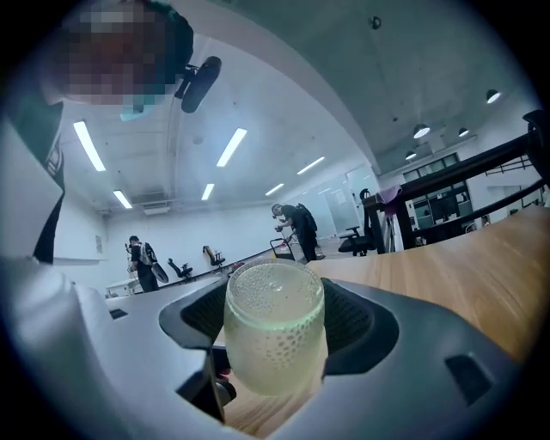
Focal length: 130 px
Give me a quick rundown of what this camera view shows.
A fisheye view looks past pale gripper parts with dark pads at a translucent container covered in droplets, over a wood-look surface. Behind it is a bright white room with ceiling lights and two people in dark clothes in the background. Another person with a blurred-out face is close to the camera at the upper left.
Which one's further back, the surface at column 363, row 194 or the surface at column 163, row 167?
The surface at column 163, row 167.
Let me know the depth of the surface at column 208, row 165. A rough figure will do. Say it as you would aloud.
Three hundred sixty-three centimetres.
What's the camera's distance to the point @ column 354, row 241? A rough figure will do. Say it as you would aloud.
One hundred sixty-six centimetres.
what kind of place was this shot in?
It's a bright indoor room with white walls and long ceiling lights, like a lab or office.
